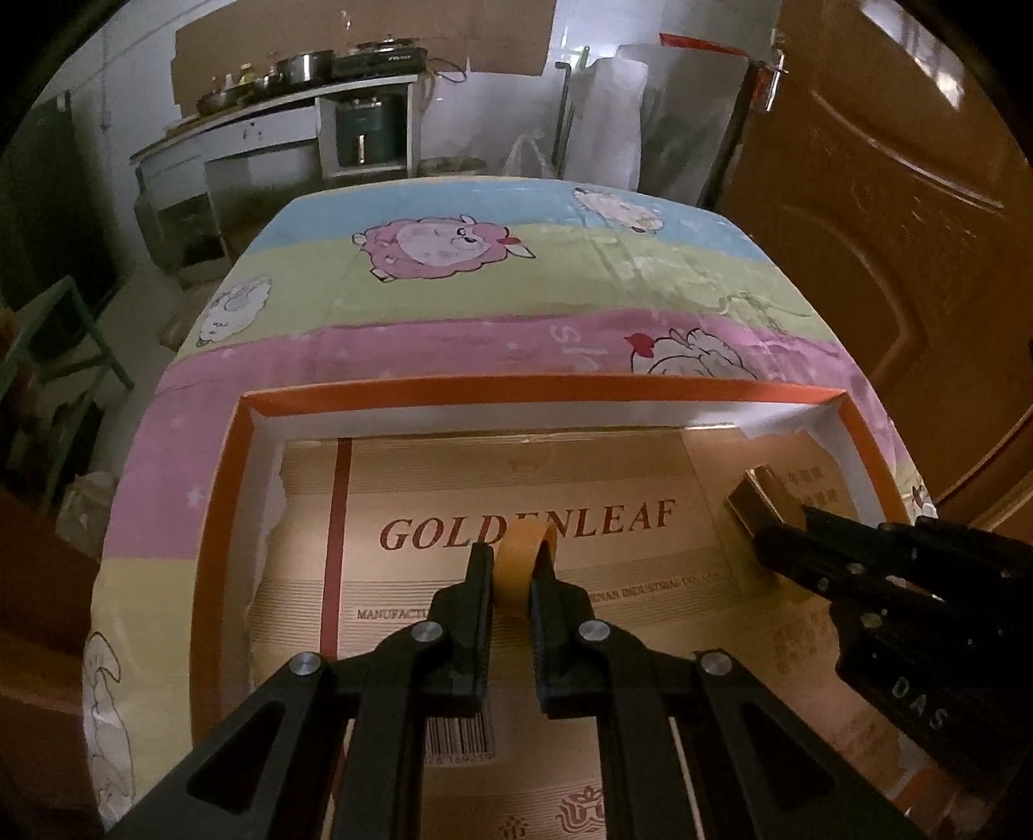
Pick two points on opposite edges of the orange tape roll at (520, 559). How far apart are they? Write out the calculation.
Physical size: about 3.0 cm
Edges: (500, 610), (538, 519)
Size in the image = sqrt((538 - 500)^2 + (610 - 519)^2) = 99 px
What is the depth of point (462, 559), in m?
0.13
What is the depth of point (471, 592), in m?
0.10
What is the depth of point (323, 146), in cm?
98.3
